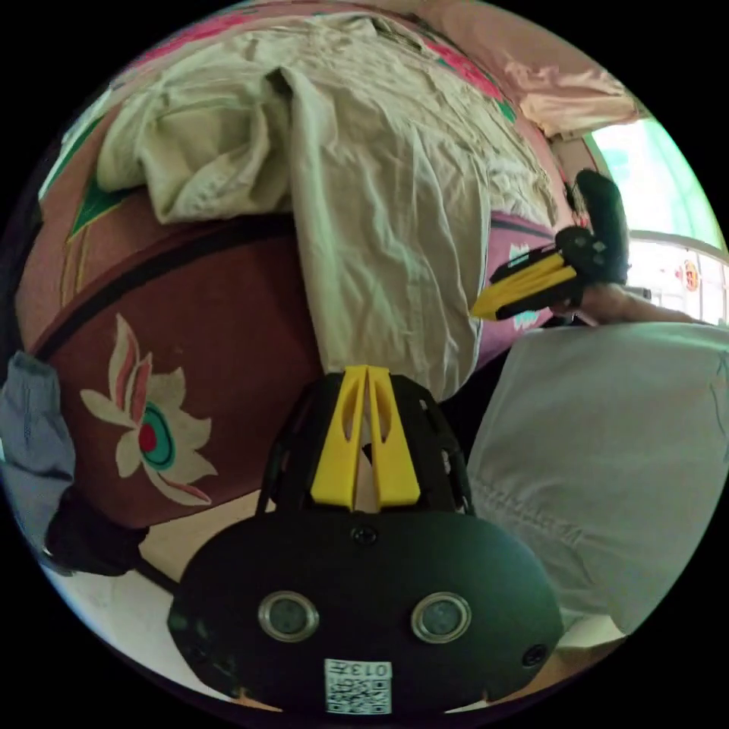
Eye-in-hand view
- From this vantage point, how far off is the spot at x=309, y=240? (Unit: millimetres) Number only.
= 115
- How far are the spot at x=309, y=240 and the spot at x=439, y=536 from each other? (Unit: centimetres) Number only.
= 15.4
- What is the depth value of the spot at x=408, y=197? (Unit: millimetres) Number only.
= 144
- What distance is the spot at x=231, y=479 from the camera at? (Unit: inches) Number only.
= 5.9
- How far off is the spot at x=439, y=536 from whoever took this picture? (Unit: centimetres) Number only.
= 4.4
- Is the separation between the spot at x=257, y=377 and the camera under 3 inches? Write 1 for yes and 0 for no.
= 0
